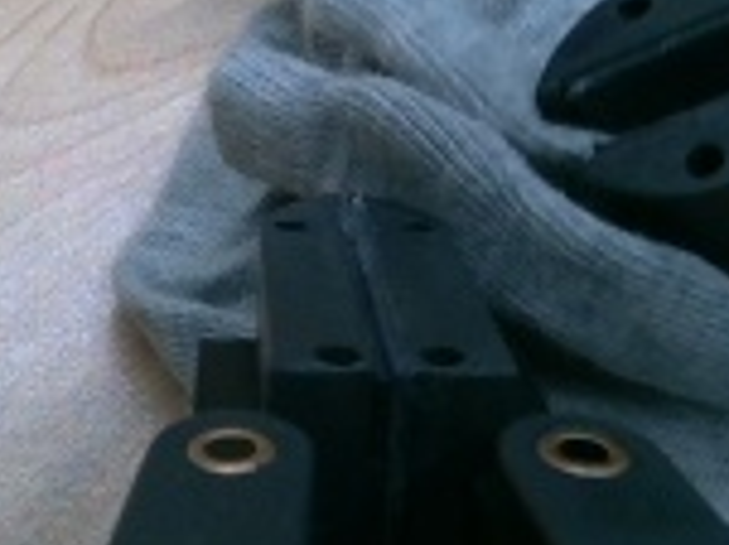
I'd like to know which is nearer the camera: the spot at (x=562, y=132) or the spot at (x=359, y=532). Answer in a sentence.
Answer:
Of the spot at (x=562, y=132) and the spot at (x=359, y=532), the one in front from the camera's view is the spot at (x=359, y=532).
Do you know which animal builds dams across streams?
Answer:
Beavers build dams across streams.
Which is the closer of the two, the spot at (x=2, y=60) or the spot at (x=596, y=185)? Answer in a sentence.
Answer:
Comparing the spot at (x=2, y=60) and the spot at (x=596, y=185), the smaller distance from the camera belongs to the spot at (x=596, y=185).
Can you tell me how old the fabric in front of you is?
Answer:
I can't tell how old the fabric is from a photo.
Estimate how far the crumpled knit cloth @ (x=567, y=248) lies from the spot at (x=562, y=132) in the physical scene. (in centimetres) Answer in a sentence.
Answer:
A string stretched from the spot at (x=562, y=132) to the crumpled knit cloth @ (x=567, y=248) would measure 1.2 cm.
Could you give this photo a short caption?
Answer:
Black gripper at crumpled grey knit fabric
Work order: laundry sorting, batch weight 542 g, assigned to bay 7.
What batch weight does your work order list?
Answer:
The work order lists a batch weight of 542 g.
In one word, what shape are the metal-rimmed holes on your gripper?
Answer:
Round
